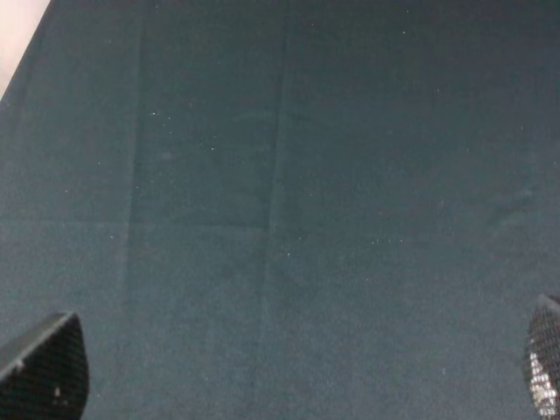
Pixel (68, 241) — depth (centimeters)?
37.3 centimetres

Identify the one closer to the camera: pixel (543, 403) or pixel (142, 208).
pixel (543, 403)

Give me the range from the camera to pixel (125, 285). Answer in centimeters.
35.8 centimetres

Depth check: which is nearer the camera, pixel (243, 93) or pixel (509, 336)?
pixel (509, 336)

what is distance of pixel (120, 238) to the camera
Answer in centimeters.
37.6 centimetres

